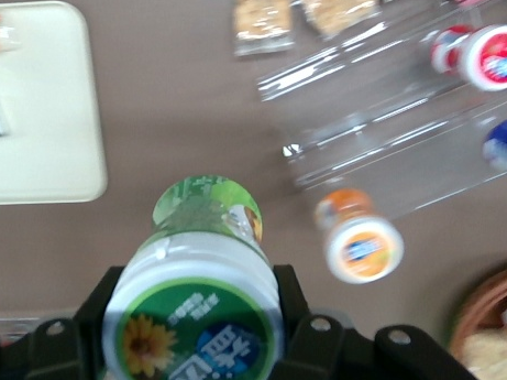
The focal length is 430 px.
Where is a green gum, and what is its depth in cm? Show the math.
Pixel: (196, 295)
Edge pixels: (114, 288), (277, 288)
Size in the image = 277 - 114 = 163 px
True size: about 4.7 cm
Distance = focal length * true size / size in the image = 430 * 4.7 / 163 = 12.4 cm
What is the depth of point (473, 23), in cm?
51.8
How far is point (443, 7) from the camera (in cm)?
51.1
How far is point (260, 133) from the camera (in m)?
0.563
